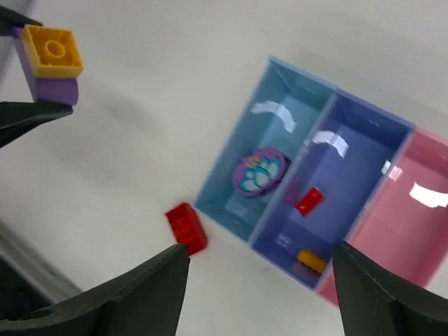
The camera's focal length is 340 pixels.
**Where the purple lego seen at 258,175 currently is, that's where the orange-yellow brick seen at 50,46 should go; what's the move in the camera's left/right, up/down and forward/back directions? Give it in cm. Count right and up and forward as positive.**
[15.3, -8.9, 10.4]

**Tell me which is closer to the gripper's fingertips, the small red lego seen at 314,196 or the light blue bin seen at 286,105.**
small red lego

